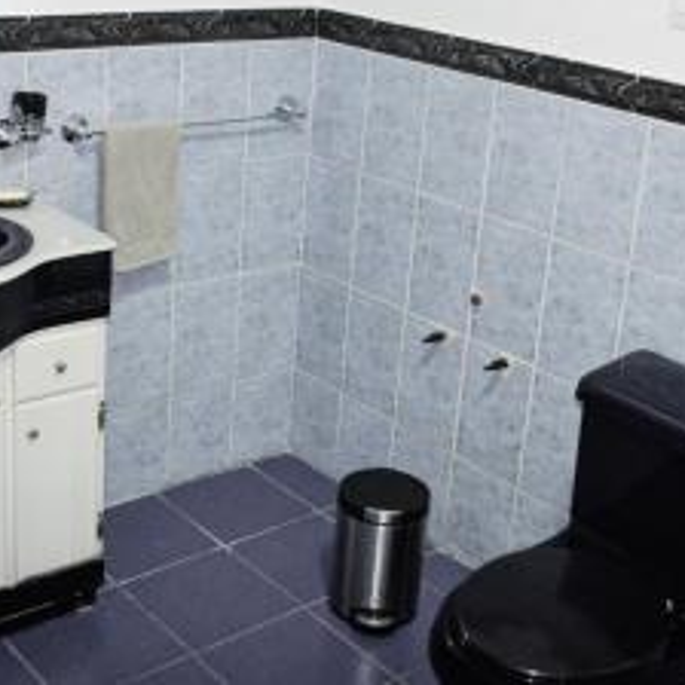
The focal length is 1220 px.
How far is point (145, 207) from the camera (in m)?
2.912
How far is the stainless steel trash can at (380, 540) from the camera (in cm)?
274.0
